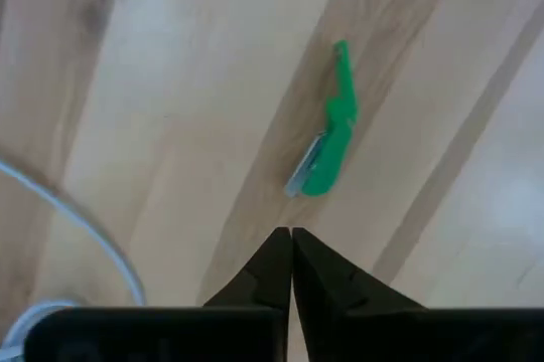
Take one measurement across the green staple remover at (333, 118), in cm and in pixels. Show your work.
Physical span ≈ 6.5 cm
Edge pixels: (307, 195), (350, 69)
Span in pixels = √((350 − 307)² + (195 − 69)²) = 133 px
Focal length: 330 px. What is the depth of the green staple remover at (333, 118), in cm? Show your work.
Distance = focal length × physical span / span in pixels = 330 × 6.5 / 133 = 16.1 cm
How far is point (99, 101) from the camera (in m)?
0.156
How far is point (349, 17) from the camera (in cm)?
14.9
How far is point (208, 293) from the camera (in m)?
0.193
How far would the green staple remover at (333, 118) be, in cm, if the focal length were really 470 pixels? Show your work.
Distance = focal length × physical span / span in pixels = 470 × 6.5 / 133 = 23.0 cm
